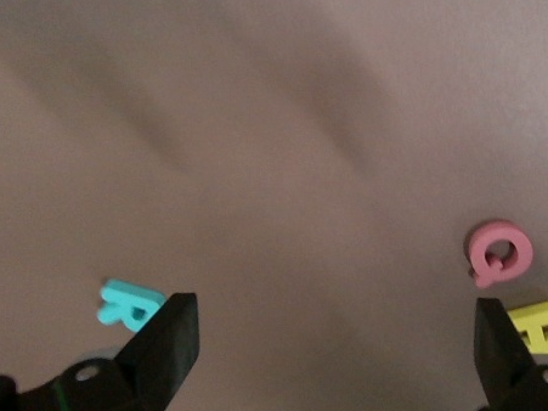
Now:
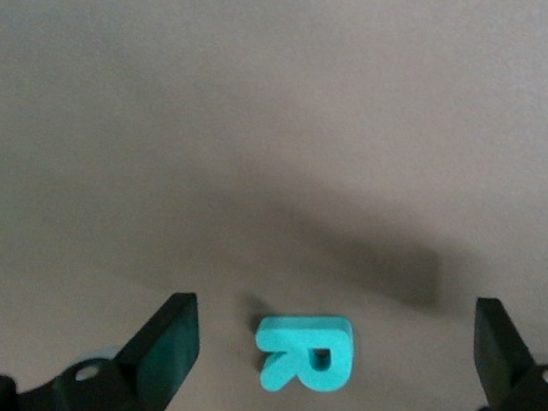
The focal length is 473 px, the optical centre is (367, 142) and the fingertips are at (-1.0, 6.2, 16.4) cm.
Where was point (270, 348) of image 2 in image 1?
[108, 299]
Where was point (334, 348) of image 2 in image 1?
[149, 309]
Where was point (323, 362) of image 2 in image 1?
[140, 315]
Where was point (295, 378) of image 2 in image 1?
[120, 320]
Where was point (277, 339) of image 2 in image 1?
[114, 295]
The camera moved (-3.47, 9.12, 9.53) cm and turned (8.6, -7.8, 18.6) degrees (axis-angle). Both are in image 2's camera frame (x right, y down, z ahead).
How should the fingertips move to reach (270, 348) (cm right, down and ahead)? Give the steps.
In image 1: (108, 299)
Lens distortion: small
With the camera's turn undone = (108, 299) rotated by (-8.6, 7.8, -18.6) degrees = (244, 438)
Disparity in y = 438 − 348 = 90 px
Pixels from centre = 438 − 142 = 296 px
Depth = (focal length × move down − pixels from centre × move ahead) ÷ disparity = (473 × 9.12 − 296 × 9.53) ÷ 90 = (4313.76 − 2820.88) ÷ 90 = 1492.88 ÷ 90 = 16.6 cm
Right of the camera = (x − centre x) × depth ÷ focal length = (270 − 367) × 16.6 ÷ 473 = -3.4 cm
Down from the camera = (y − centre y) × depth ÷ focal length = (348 − 142) × 16.6 ÷ 473 = 7.2 cm
Offset = (right, down, depth) − fingertips = (-3.4, 7.2, 16.6) − (-1.0, 6.2, 16.4) = (-2.4, 1.0, 0.2) cm
Would closing now pinch that exact spot? maybe
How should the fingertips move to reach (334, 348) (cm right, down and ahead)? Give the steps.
In image 1: (149, 309)
Lens distortion: small
With the camera's turn undone = (149, 309) rotated by (-8.6, 7.8, -18.6) degrees = (285, 437)
Disparity in y = 437 − 348 = 89 px
Pixels from centre = 437 − 142 = 295 px
Depth = (focal length × move down − pixels from centre × move ahead) ÷ disparity = (473 × 9.12 − 295 × 9.53) ÷ 89 = (4313.76 − 2811.35) ÷ 89 = 1502.41 ÷ 89 = 16.9 cm
Right of the camera = (x − centre x) × depth ÷ focal length = (334 − 367) × 16.9 ÷ 473 = -1.2 cm
Down from the camera = (y − centre y) × depth ÷ focal length = (348 − 142) × 16.9 ÷ 473 = 7.4 cm
Offset = (right, down, depth) − fingertips = (-1.2, 7.4, 16.9) − (-1.0, 6.2, 16.4) = (-0.2, 1.2, 0.5) cm
Would closing now pinch that exact spot? maybe
